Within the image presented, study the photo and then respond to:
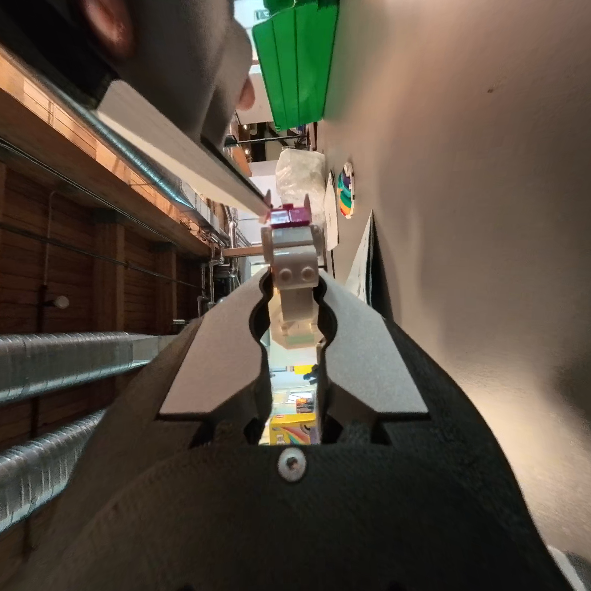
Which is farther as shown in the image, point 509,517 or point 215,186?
point 215,186

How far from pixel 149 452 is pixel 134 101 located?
0.103 metres

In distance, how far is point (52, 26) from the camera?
0.069m

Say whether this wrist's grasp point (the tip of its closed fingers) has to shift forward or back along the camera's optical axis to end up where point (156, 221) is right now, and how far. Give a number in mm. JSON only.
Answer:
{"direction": "forward", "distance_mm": 3390}

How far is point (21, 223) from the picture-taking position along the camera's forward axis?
7.612 feet

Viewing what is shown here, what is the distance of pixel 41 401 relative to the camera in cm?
235.6

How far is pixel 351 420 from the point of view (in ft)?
0.226

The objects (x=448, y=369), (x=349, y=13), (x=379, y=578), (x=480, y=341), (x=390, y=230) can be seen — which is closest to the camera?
(x=379, y=578)

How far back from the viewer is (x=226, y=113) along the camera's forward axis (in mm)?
117

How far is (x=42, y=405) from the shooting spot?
2375mm

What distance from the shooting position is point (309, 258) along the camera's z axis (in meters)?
0.091

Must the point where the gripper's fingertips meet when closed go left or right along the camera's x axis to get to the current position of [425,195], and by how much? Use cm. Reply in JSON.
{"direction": "right", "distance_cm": 6.3}

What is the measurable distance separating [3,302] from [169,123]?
10.544 ft

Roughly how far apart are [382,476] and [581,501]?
0.174ft

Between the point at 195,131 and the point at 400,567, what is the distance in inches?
5.05

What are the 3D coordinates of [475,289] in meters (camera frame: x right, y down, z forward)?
(0.065, -0.002, 0.090)

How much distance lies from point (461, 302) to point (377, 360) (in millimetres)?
49

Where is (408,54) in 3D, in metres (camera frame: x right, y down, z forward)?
(0.058, -0.124, 0.128)

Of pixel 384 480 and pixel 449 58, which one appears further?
pixel 449 58

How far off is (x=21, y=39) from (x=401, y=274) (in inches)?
7.03

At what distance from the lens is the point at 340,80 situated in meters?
0.307

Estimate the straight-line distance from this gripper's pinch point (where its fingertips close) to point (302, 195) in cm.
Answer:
41.8

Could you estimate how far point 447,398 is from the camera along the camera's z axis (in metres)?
0.067

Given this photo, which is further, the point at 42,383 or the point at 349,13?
the point at 42,383

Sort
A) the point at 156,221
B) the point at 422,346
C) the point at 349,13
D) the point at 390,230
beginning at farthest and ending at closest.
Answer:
the point at 156,221
the point at 349,13
the point at 390,230
the point at 422,346

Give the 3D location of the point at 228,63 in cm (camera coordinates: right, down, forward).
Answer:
(-3.0, -10.3, 11.0)

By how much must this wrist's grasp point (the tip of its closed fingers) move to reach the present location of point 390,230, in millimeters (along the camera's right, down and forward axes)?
(66, -30, 20)
